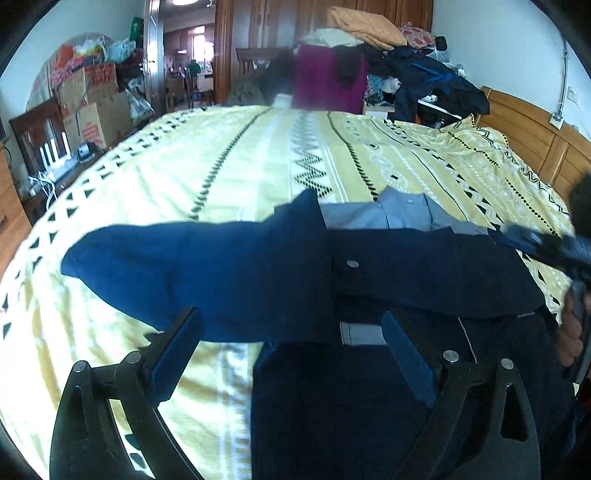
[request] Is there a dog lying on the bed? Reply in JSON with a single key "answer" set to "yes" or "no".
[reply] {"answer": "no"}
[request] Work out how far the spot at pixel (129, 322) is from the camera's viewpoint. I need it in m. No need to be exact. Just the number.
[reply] 0.20
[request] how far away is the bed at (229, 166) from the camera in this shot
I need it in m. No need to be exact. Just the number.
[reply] 0.49
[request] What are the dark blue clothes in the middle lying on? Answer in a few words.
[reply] a patterned bedspread on a bed
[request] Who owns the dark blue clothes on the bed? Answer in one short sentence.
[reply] The photo can't show who owns the clothes.
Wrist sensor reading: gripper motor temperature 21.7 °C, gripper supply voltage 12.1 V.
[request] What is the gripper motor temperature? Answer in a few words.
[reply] 21.7 °C
